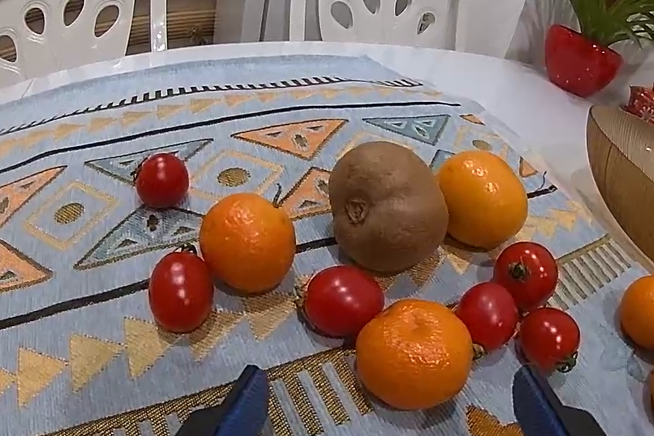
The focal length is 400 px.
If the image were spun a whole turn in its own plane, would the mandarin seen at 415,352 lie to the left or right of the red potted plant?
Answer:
left
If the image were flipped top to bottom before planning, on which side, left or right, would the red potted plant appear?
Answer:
right
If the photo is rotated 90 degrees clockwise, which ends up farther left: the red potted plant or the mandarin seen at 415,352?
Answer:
the mandarin
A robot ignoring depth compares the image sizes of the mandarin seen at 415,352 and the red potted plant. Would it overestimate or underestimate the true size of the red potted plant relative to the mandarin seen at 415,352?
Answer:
underestimate
